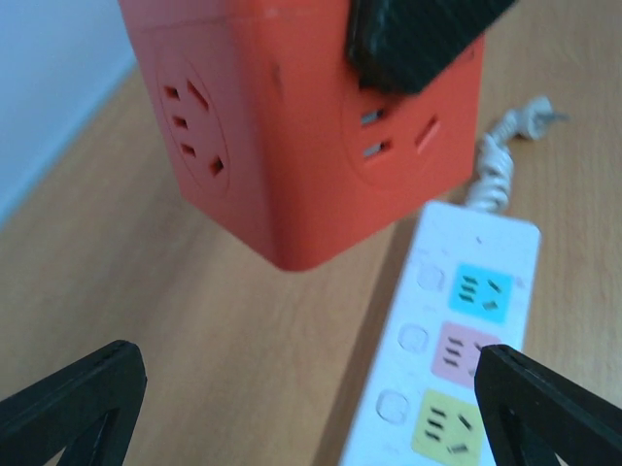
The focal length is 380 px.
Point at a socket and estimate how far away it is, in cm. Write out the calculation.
Location: (461, 344)
Endpoints: (454, 382), (473, 328)
Apparent size = √((473 − 454)² + (382 − 328)²) = 57 px
Actual size ≈ 3.3 cm
Distance from the camera = focal length × actual size / apparent size = 380 × 3.3 / 57 = 22.0 cm
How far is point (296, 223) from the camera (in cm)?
6.8
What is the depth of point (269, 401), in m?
0.256
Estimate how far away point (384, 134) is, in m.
0.071
